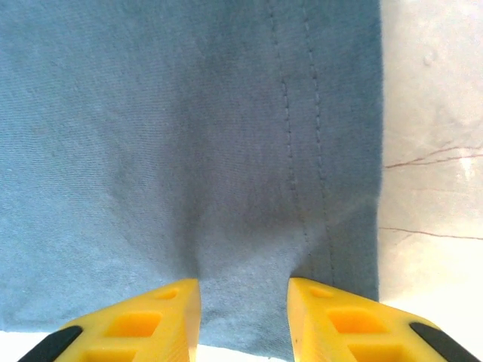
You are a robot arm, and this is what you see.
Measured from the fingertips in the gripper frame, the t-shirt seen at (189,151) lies 1.4cm left, 4.5cm up and 0.6cm forward.
